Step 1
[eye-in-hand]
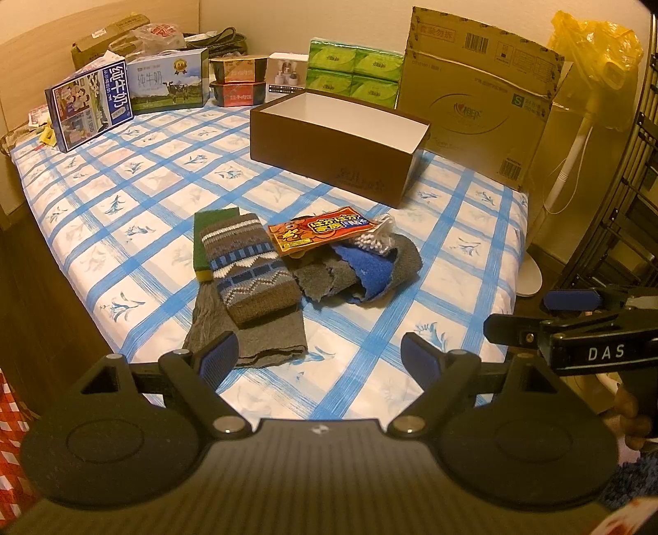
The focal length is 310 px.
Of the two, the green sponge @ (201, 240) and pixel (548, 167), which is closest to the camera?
the green sponge @ (201, 240)
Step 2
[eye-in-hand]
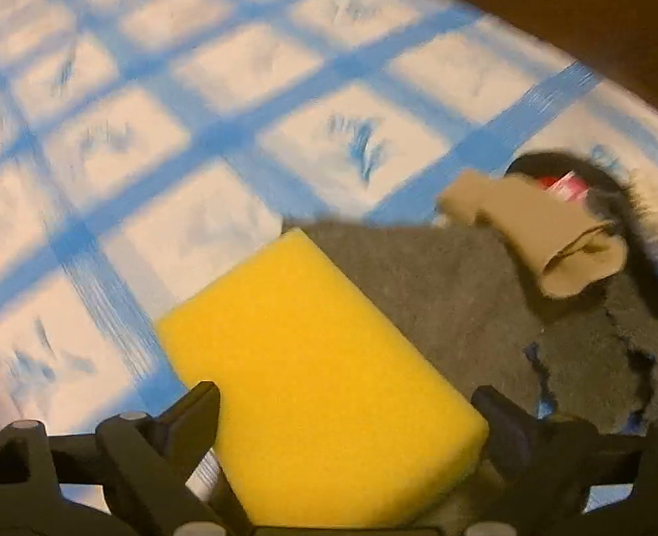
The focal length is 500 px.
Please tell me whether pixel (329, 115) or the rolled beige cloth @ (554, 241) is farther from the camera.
pixel (329, 115)
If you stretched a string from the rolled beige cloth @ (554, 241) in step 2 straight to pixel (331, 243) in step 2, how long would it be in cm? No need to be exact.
10 cm
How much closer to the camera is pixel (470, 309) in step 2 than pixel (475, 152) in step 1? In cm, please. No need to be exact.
48 cm
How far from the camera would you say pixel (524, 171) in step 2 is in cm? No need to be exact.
27 cm
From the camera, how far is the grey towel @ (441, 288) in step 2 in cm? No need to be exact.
22 cm
